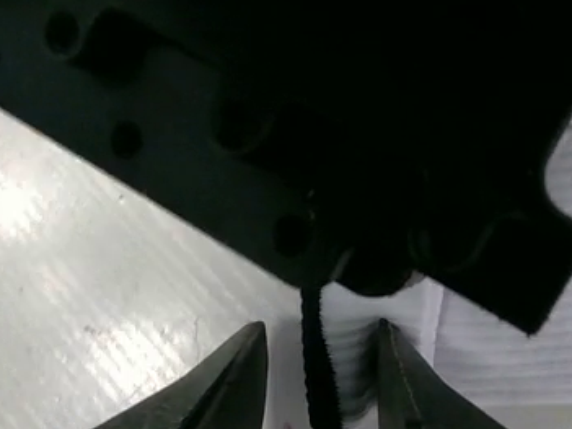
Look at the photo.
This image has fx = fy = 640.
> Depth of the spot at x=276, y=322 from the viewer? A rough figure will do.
About 16 centimetres.
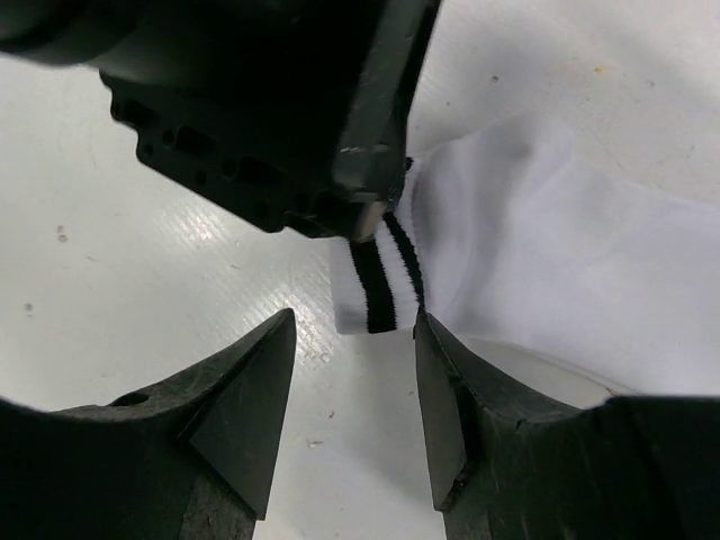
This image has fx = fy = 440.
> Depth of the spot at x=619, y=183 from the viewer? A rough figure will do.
About 18 centimetres.
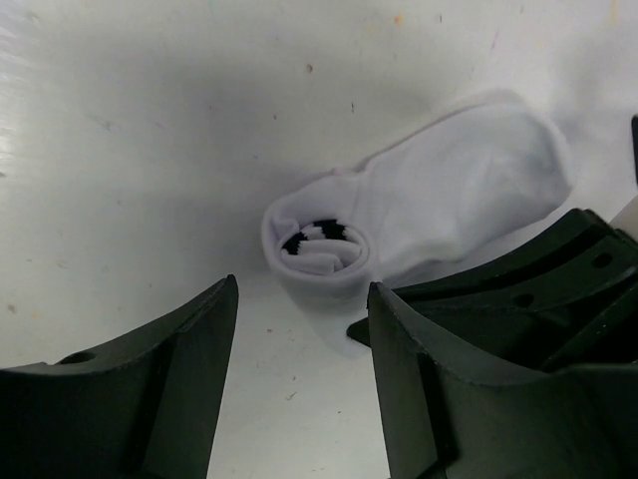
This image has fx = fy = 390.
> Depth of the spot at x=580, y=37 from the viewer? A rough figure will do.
About 21 centimetres.
